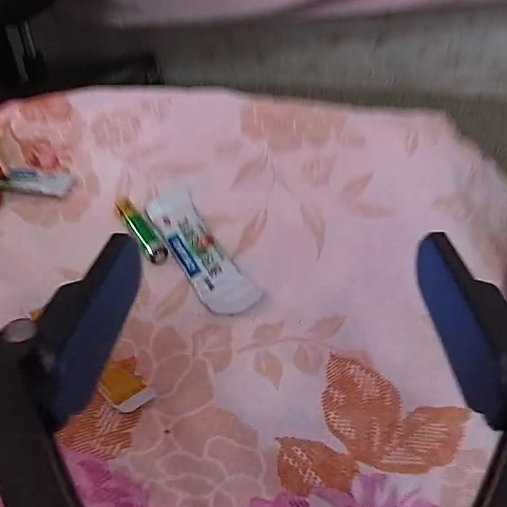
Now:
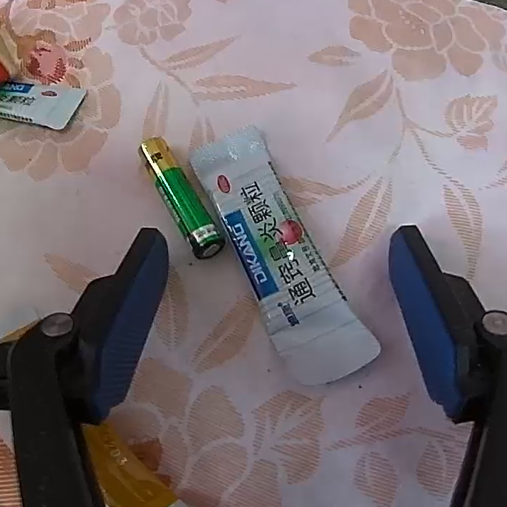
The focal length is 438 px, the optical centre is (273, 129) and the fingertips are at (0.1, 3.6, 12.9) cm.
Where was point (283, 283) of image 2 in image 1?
[204, 267]
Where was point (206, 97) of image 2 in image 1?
[153, 175]
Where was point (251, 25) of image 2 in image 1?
[179, 132]
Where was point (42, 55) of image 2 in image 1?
[41, 153]
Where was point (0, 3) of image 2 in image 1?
[0, 117]
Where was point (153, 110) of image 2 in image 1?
[121, 183]
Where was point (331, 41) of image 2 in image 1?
[229, 137]
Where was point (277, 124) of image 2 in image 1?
[197, 186]
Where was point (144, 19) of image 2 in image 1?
[110, 131]
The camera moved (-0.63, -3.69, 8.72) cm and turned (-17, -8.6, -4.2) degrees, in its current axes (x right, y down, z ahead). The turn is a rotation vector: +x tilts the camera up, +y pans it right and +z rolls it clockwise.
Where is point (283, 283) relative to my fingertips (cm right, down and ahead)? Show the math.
Match in image 1: (204, 267)
Lens distortion: small
With the camera's turn undone = (204, 267) rotated by (17, 8.6, 4.2) degrees = (268, 129)
Parallax in y = 129 - 283 = -154 px
Pixels from centre = 129 - 129 = 0 px
Depth = (focal length * move down - pixels from centre * move ahead) / parallax = (438 * (-3.69) - 0 * 8.72) / (-154) = (-1616.22 - 0) / (-154) = -1616.22 / (-154) = 10.5 cm
Right of the camera ≈ 0.3 cm
Down from the camera ≈ 3.9 cm
Offset = (right, down, depth) - fingertips = (0.3, 3.9, 10.5) - (0.1, 3.6, 12.9) = (0.2, 0.3, -2.4) cm
Between the fingers? yes
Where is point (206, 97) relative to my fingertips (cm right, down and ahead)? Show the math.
Match in image 1: (153, 175)
Lens distortion: small
With the camera's turn undone = (153, 175) rotated by (17, 8.6, 4.2) degrees = (222, 38)
Parallax in y = 38 - 97 = -59 px
Pixels from centre = 38 - 129 = -91 px
Depth = (focal length * move down - pixels from centre * move ahead) / parallax = (438 * (-3.69) - (-91) * 8.72) / (-59) = (-1616.22 - (-793.52)) / (-59) = -822.7 / (-59) = 13.9 cm
Right of the camera = (x - centre x) * depth / focal length = (206 - 273) * 13.9 / 438 = -2.1 cm
Down from the camera = (y - centre y) * depth / focal length = (97 - 129) * 13.9 / 438 = -1.0 cm
Offset = (right, down, depth) - fingertips = (-2.1, -1.0, 13.9) - (0.1, 3.6, 12.9) = (-2.2, -4.6, 1.0) cm
Between the fingers? no
